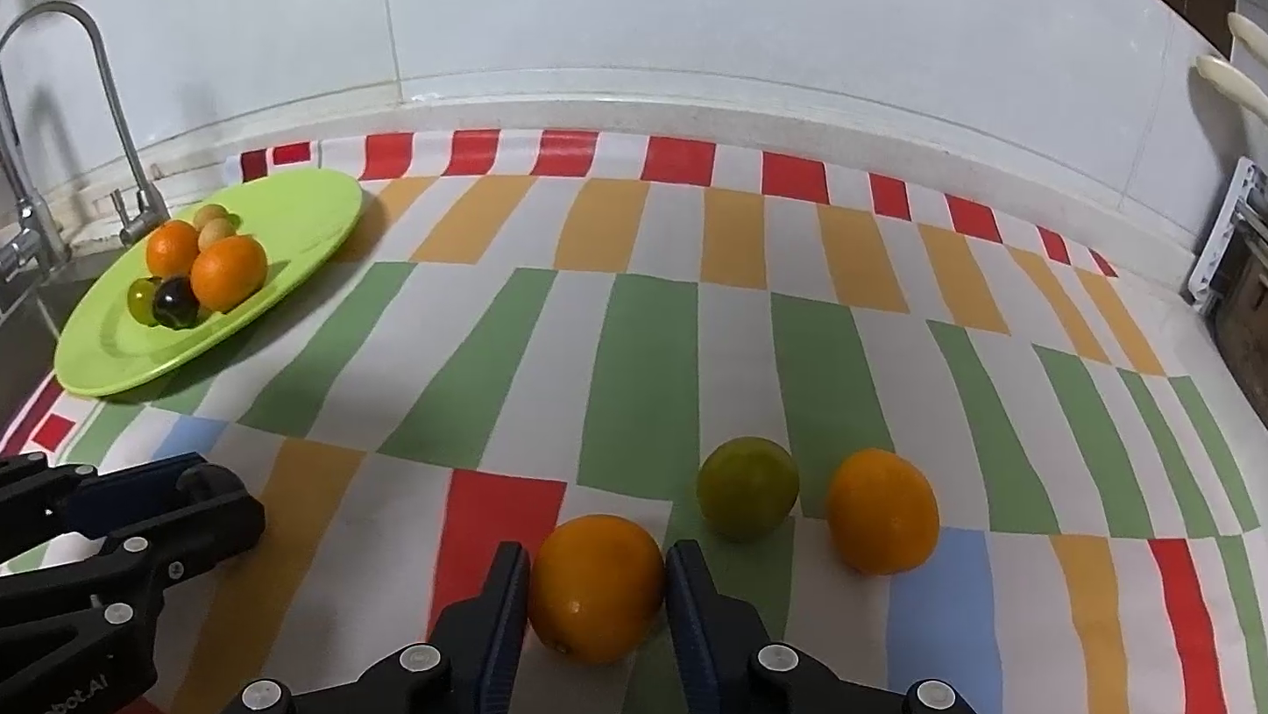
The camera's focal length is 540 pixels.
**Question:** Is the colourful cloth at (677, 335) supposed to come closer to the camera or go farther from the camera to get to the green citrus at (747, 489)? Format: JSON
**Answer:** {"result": "closer"}

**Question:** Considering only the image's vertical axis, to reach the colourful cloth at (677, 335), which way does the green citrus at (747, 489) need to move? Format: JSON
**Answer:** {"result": "up"}

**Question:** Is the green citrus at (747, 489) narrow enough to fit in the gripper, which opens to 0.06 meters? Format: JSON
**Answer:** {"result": true}

